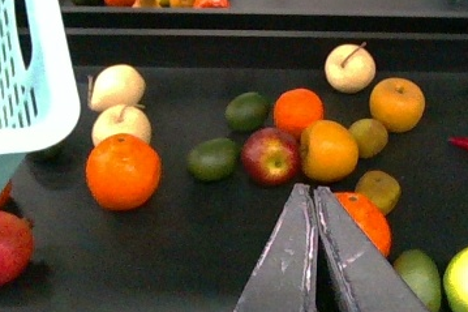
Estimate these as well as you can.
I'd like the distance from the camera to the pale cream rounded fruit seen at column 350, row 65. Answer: 89.7 centimeters
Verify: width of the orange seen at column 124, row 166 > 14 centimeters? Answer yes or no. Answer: no
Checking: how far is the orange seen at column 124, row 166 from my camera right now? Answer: 64.4 centimeters
